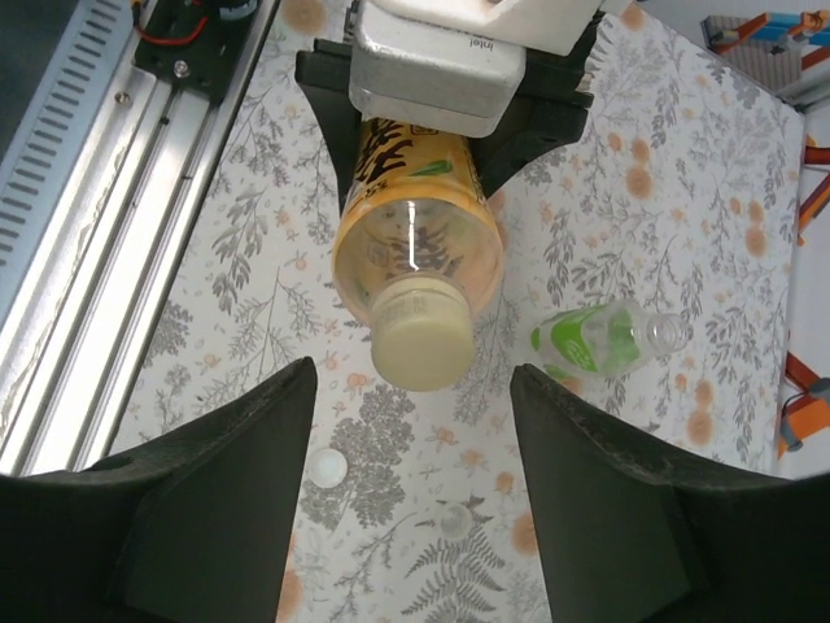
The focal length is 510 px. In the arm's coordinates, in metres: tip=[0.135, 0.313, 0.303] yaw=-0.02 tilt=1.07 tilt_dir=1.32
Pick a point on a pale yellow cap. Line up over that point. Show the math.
Pale yellow cap: at (422, 340)
Where the gripper would land: (404, 375)
Offset right in the picture ≈ 0.003 m
Offset up in the picture ≈ 0.010 m
Picture right, in the arm's axes = (cos(yaw), sin(yaw)) = (cos(-0.02), sin(-0.02)) = (1.000, -0.020)
Picture up, in the arm's axes = (-sin(yaw), cos(yaw)) = (0.020, 1.000)
Move = offset right × picture right + offset up × picture up = 0.003 × (1.000, -0.020) + 0.010 × (0.020, 1.000) = (0.003, 0.010) m
Goal = tip + move = (0.135, 0.313) + (0.003, 0.010) = (0.138, 0.323) m
Length of the move = √(0.003² + 0.010²) = 0.010 m
Lined up to begin with (within 0.02 m)? 0.010 < 0.02, so yes
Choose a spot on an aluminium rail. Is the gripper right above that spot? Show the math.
Aluminium rail: at (117, 195)
Where the gripper would land: (404, 375)
Offset right in the picture ≈ -0.127 m
Offset up in the picture ≈ 0.142 m
Picture right, in the arm's axes = (cos(yaw), sin(yaw)) = (cos(-0.02), sin(-0.02)) = (1.000, -0.020)
Picture up, in the arm's axes = (-sin(yaw), cos(yaw)) = (0.020, 1.000)
Move = offset right × picture right + offset up × picture up = -0.127 × (1.000, -0.020) + 0.142 × (0.020, 1.000) = (-0.124, 0.145) m
Goal = tip + move = (0.135, 0.313) + (-0.124, 0.145) = (0.011, 0.458) m
Length of the move = √((-0.124)² + 0.145²) = 0.191 m
Lined up (within 0.02 m)? 0.191 ≥ 0.02, so no
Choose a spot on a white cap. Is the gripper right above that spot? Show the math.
White cap: at (328, 469)
Where the gripper would land: (404, 375)
Offset right in the picture ≈ 0.046 m (as if seen from straight overhead; perspective puts the point's pixel left of the landing spot)
Offset up in the picture ≈ -0.069 m
Picture right, in the arm's axes = (cos(yaw), sin(yaw)) = (cos(-0.02), sin(-0.02)) = (1.000, -0.020)
Picture up, in the arm's axes = (-sin(yaw), cos(yaw)) = (0.020, 1.000)
Move = offset right × picture right + offset up × picture up = 0.046 × (1.000, -0.020) + (-0.069) × (0.020, 1.000) = (0.045, -0.070) m
Goal = tip + move = (0.135, 0.313) + (0.045, -0.070) = (0.180, 0.243) m
Length of the move = √(0.045² + (-0.070)²) = 0.083 m
Lined up (within 0.02 m)? 0.083 ≥ 0.02, so no
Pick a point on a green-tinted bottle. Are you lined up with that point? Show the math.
Green-tinted bottle: at (590, 340)
Where the gripper would land: (404, 375)
Offset right in the picture ≈ 0.234 m
Offset up in the picture ≈ 0.038 m
Picture right, in the arm's axes = (cos(yaw), sin(yaw)) = (cos(-0.02), sin(-0.02)) = (1.000, -0.020)
Picture up, in the arm's axes = (-sin(yaw), cos(yaw)) = (0.020, 1.000)
Move = offset right × picture right + offset up × picture up = 0.234 × (1.000, -0.020) + 0.038 × (0.020, 1.000) = (0.235, 0.033) m
Goal = tip + move = (0.135, 0.313) + (0.235, 0.033) = (0.370, 0.346) m
Length of the move = √(0.235² + 0.033²) = 0.237 m
Lined up (within 0.02 m)? 0.237 ≥ 0.02, so no
